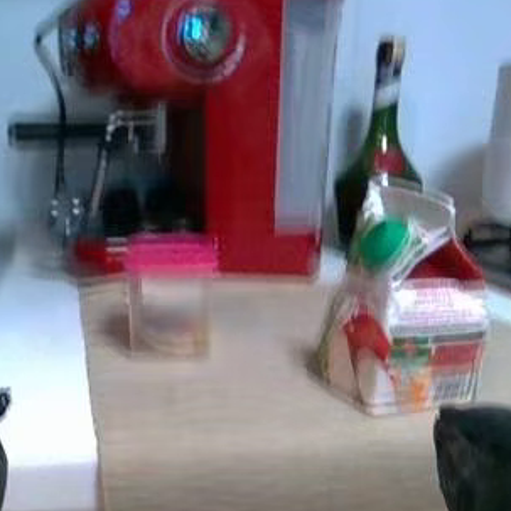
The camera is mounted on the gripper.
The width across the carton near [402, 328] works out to 3.1 inches.
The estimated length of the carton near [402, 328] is 4.8 inches.
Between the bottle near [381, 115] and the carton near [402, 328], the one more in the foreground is the carton.
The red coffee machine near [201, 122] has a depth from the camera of 25.4 inches.
